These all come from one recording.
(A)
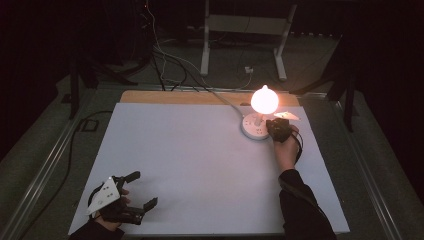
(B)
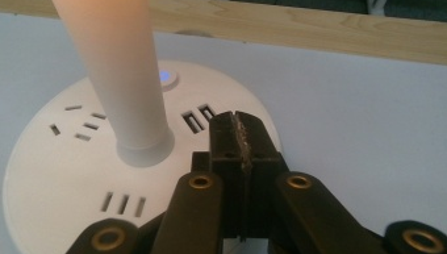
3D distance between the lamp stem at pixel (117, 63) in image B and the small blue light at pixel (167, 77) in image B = 0.07 m
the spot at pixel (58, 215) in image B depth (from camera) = 0.10 m
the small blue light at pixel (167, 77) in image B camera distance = 0.14 m
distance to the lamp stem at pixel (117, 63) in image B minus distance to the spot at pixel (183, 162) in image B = -0.04 m
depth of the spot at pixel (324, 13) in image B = 0.29 m
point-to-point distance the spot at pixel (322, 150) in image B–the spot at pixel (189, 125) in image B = 0.08 m
